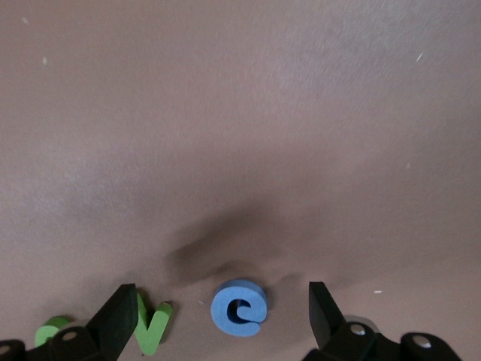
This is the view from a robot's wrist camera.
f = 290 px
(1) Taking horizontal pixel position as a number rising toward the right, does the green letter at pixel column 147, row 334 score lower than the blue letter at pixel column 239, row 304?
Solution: yes
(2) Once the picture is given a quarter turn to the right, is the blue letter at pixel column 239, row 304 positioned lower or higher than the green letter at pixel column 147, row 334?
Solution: lower
